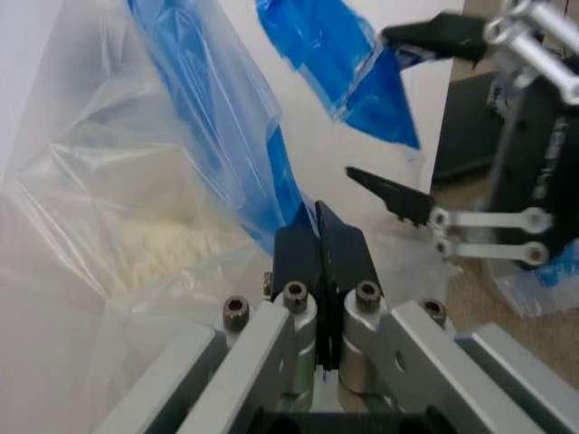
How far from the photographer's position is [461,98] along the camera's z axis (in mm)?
1130

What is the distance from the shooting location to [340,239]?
11.4 centimetres

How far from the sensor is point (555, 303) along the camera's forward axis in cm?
61.4

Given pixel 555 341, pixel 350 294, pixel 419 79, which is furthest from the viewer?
pixel 555 341

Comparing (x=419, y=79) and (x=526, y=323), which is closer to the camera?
(x=419, y=79)

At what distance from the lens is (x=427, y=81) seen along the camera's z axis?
0.51m

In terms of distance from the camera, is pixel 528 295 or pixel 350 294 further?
pixel 528 295

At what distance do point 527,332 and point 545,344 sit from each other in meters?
0.03

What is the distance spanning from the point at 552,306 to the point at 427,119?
1.346ft

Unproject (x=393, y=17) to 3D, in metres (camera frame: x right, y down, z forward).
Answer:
(0.149, -0.210, 0.406)

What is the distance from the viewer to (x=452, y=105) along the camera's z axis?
3.637 feet

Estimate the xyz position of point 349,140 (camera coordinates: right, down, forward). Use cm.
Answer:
(9.6, -9.0, 44.8)

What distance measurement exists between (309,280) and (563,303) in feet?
2.53

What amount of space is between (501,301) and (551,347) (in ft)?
0.34

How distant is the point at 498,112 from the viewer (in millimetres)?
1059

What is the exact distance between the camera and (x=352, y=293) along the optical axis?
0.299ft

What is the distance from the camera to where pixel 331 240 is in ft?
0.37

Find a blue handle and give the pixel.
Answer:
(216, 99)
